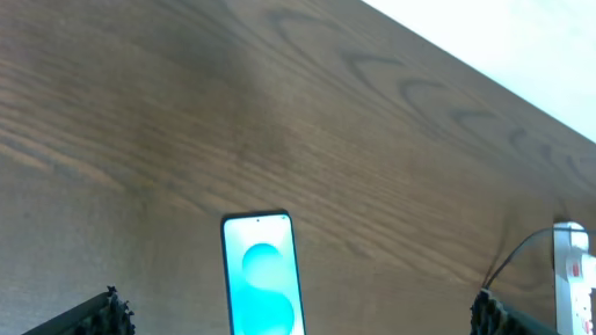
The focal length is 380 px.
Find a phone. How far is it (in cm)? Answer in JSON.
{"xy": [264, 296], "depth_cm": 37.0}
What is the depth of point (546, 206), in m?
0.64
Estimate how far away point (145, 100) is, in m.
0.36
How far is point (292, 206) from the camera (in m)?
0.41
